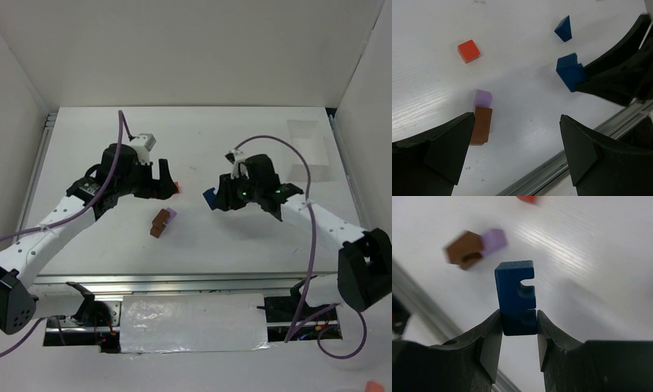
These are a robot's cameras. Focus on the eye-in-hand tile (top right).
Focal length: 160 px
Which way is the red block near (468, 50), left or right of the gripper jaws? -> left
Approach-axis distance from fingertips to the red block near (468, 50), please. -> 0.169m
